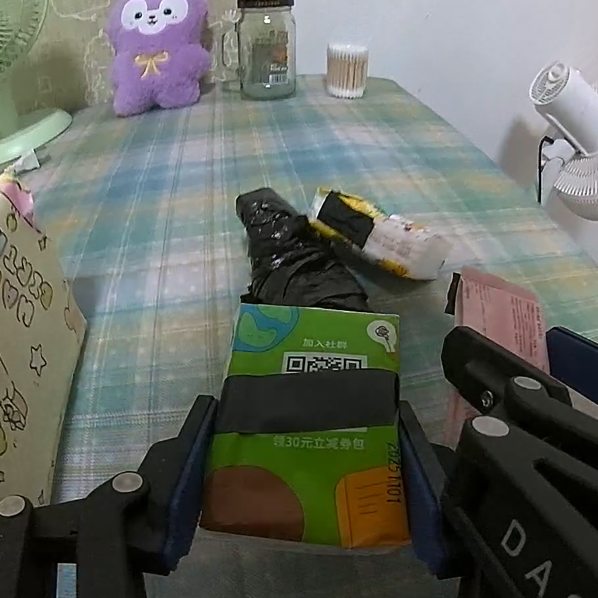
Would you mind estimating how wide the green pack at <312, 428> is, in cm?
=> Probably around 4.7 centimetres.
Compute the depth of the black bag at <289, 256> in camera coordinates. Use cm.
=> Its depth is about 20.4 centimetres.
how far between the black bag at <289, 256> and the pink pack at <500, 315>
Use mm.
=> Best guess: 107 millimetres.
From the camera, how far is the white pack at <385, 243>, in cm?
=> Roughly 20.2 centimetres from the viewpoint.
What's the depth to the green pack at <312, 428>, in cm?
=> It's about 10.0 centimetres away.
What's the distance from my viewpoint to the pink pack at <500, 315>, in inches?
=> Roughly 5.5 inches.
